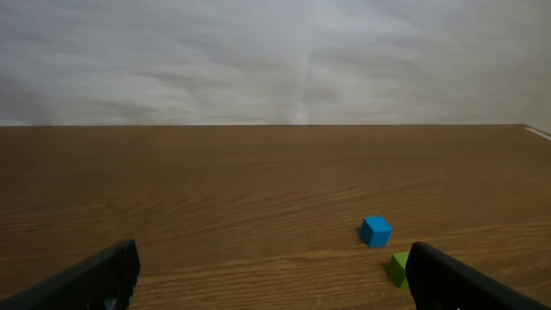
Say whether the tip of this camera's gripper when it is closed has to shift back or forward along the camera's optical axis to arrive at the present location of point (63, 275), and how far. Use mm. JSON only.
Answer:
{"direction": "back", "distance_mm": 26}

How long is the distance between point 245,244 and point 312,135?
0.363 metres

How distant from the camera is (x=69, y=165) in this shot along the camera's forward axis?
1.454 ft

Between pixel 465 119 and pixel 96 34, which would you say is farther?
pixel 465 119

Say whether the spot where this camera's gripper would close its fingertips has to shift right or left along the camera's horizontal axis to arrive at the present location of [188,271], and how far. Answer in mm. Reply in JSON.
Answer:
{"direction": "left", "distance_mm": 86}

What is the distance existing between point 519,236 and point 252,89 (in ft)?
1.739

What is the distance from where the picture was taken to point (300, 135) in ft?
2.091

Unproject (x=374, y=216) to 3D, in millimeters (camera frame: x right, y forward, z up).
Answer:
(155, 411, -90)

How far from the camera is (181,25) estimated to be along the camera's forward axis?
524 millimetres

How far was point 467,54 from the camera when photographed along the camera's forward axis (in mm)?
707

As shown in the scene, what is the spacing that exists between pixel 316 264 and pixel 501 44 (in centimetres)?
78.9

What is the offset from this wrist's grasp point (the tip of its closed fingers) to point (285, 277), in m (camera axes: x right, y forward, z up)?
(0.017, 0.208, -0.098)

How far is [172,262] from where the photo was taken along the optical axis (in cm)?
30.7

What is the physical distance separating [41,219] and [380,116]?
0.729 m

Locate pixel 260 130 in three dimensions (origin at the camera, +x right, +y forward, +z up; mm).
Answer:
(-20, 639, 58)

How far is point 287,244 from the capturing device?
0.345 m

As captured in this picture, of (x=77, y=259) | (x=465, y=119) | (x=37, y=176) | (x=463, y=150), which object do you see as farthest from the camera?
(x=465, y=119)

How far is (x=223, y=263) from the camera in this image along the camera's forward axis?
1.022ft

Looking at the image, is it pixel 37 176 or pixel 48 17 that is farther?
pixel 48 17

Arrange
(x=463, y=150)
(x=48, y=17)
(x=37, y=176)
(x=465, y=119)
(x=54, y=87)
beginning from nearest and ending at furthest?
1. (x=37, y=176)
2. (x=48, y=17)
3. (x=54, y=87)
4. (x=463, y=150)
5. (x=465, y=119)

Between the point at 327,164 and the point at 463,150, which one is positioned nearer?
the point at 327,164

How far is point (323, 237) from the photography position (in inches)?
14.32

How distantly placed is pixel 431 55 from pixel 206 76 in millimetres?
548

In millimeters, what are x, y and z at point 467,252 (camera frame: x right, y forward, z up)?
(262, 365, -128)

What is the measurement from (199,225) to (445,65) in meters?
0.719

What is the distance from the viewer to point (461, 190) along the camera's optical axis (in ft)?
1.645

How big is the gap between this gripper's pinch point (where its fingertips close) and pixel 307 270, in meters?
0.242
